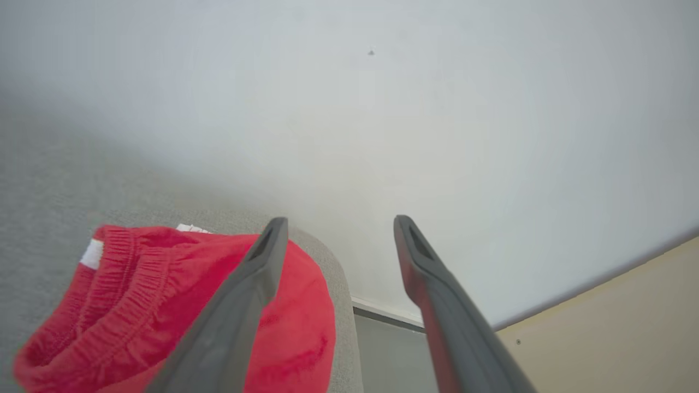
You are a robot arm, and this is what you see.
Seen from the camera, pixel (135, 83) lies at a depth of 320 mm.
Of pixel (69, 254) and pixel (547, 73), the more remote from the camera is pixel (547, 73).
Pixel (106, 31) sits 281 mm from the camera.
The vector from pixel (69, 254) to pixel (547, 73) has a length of 543 mm.
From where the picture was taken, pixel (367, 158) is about 417 mm away.
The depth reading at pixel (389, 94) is 357 mm.
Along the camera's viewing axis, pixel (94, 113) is 338 mm out.
